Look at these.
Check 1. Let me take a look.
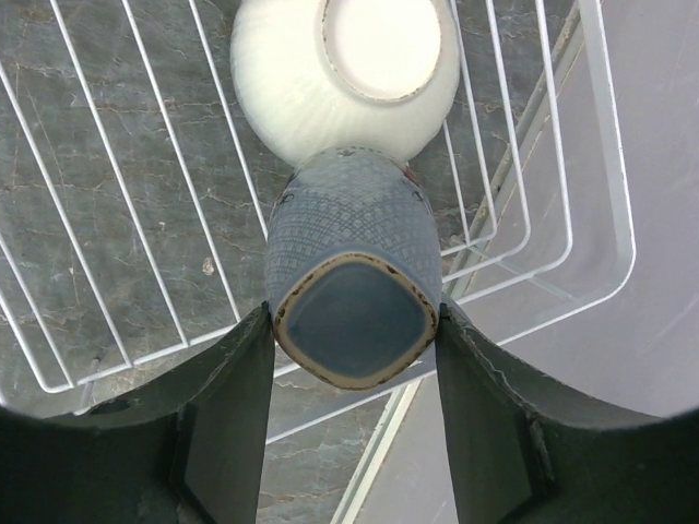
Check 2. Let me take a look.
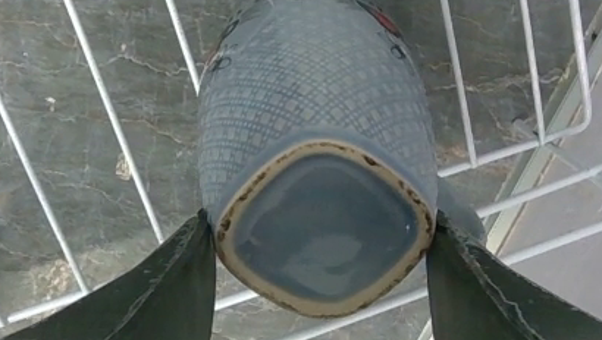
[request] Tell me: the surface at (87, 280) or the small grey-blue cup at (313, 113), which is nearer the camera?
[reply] The small grey-blue cup at (313, 113).
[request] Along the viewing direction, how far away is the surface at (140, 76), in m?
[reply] 0.233 m.
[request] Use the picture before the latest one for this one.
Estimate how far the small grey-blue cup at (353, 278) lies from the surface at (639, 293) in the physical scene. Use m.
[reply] 0.190 m.
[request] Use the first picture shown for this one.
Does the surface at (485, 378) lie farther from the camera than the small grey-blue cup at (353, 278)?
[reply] No.
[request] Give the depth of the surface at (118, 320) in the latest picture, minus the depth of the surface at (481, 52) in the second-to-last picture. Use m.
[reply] -0.219 m.
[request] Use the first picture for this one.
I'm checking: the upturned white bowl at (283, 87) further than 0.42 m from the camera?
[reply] No.
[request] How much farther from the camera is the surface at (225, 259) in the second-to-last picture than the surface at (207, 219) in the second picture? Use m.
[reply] 0.144 m.
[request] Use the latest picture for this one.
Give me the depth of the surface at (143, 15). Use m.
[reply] 0.227 m.
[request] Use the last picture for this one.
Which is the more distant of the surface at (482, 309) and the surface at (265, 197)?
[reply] The surface at (265, 197).
